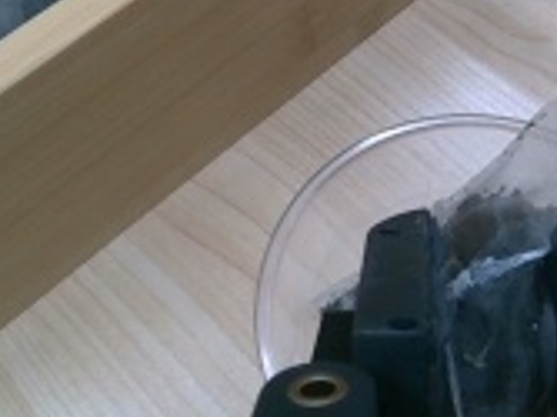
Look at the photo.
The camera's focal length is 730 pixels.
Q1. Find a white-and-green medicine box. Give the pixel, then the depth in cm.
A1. This image doesn't seem to have a white-and-green medicine box in it.

